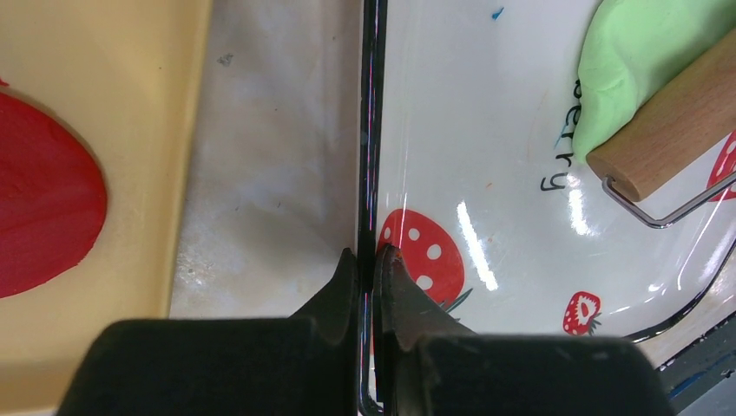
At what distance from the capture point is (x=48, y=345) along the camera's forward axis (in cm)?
12.2

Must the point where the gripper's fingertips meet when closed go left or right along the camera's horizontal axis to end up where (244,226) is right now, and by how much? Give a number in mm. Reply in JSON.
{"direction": "left", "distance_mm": 46}

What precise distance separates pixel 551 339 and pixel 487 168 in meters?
0.13

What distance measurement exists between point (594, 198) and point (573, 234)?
0.02m

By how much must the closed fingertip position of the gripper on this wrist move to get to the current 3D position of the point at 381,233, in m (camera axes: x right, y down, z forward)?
(0.003, -0.009, 0.004)

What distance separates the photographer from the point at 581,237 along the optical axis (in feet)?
0.67

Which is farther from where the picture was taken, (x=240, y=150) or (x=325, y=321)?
(x=240, y=150)

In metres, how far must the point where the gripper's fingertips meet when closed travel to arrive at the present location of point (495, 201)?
0.06

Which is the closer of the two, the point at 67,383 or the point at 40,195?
the point at 40,195

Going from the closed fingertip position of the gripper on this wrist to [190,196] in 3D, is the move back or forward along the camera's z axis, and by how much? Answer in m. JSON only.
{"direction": "back", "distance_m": 0.028}

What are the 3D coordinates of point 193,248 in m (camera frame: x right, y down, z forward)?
(-0.063, 0.014, 0.129)

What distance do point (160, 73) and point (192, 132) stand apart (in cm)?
1.8

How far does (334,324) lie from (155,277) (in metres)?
0.08

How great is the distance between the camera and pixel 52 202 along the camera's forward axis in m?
0.10

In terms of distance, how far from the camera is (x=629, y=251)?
0.23 meters

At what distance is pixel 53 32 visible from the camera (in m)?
0.09

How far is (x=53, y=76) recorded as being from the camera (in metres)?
0.09

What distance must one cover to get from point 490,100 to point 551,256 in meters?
0.10

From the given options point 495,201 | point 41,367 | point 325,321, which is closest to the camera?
point 325,321

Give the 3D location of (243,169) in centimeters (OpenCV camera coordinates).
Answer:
(-4.3, -1.3, 12.3)

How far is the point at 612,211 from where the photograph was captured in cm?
20.3

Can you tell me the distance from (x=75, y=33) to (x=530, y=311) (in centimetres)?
23.3

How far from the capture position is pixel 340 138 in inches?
5.14

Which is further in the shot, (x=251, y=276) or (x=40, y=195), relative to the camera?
(x=251, y=276)

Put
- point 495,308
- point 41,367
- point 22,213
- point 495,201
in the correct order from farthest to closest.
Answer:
point 495,308
point 495,201
point 41,367
point 22,213

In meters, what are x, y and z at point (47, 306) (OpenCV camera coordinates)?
(-0.102, 0.031, 0.116)

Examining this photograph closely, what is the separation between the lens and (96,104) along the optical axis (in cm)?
9.9
